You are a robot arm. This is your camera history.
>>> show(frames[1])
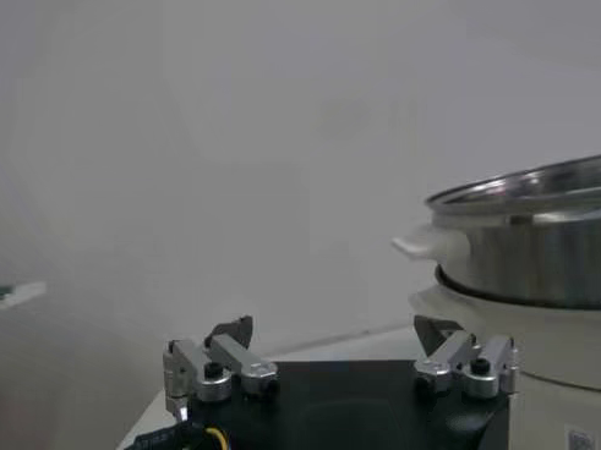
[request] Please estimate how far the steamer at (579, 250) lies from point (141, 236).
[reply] 59.9 cm
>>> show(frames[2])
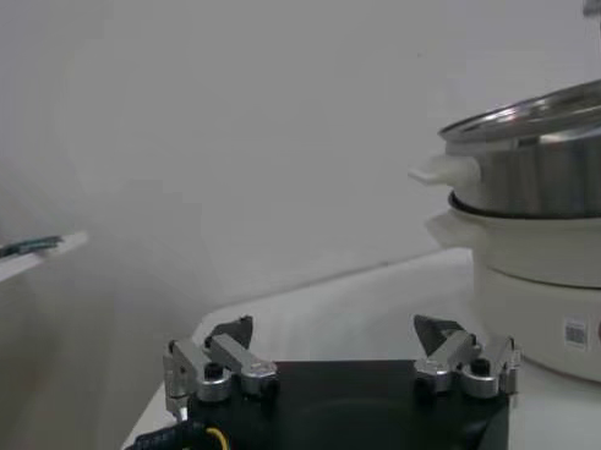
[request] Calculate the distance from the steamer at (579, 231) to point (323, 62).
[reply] 47.2 cm
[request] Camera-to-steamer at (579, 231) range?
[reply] 27.4 cm
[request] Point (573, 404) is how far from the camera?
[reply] 30.1 cm
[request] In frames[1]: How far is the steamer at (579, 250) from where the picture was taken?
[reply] 23.1 cm
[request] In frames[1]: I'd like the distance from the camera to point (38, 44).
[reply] 62.8 cm
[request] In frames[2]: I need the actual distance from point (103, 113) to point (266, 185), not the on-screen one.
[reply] 29.1 cm
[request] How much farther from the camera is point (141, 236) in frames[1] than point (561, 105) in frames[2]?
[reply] 18.2 cm
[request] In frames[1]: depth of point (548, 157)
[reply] 61.7 cm
